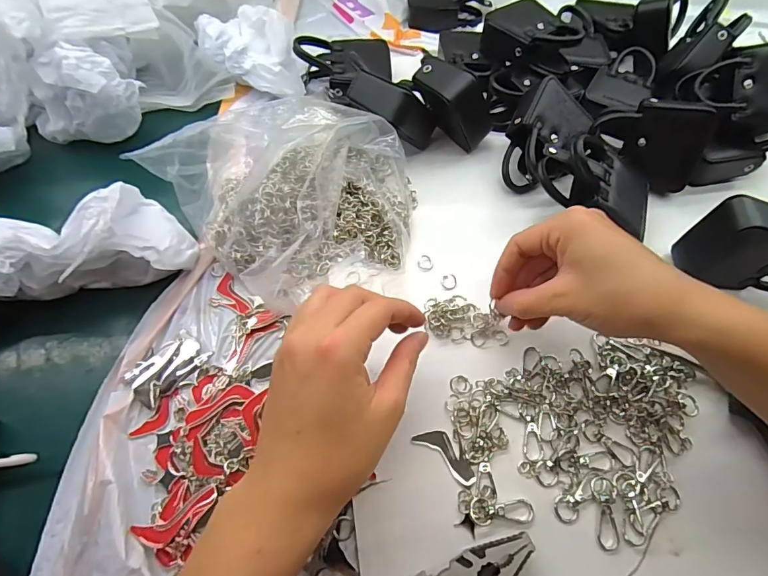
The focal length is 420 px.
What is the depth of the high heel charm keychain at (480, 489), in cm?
26.5
